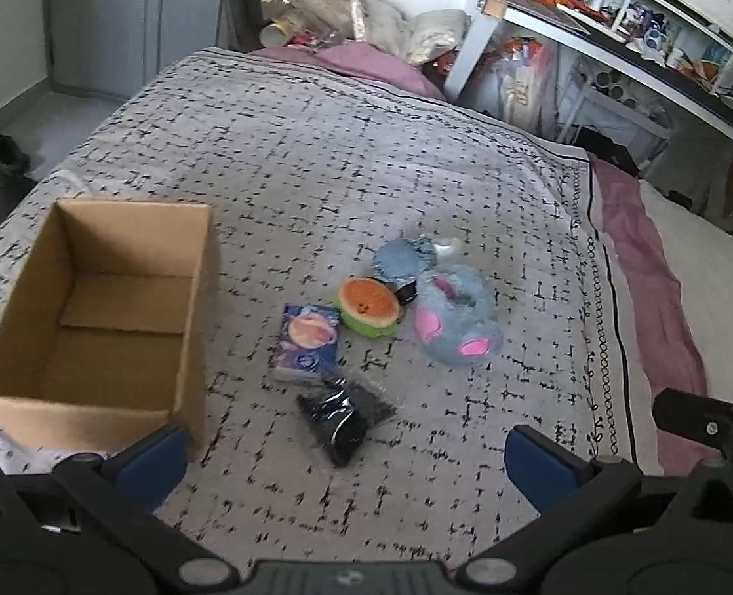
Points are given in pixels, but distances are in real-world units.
Work out how far the point at (446, 332) is from the point at (298, 147).

about 360 millimeters

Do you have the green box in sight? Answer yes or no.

no

Tell me the distance from the viewpoint to the open cardboard box. It may not be in the frame, in which case answer "n/a".

about 389 millimeters

Where in the image do you see the blue packet, and how far from the camera (in millimetres)? It may not be in the frame, in which case answer "n/a".

(307, 343), 406 millimeters

How far into the scene is the orange-and-green watermelon plush, counting from the camera? It may not be in the frame, in which case answer "n/a".

about 433 millimeters

What's the depth of the bed at (353, 137) in this frame? It may not be in the frame, in which case answer "n/a".

about 688 millimeters

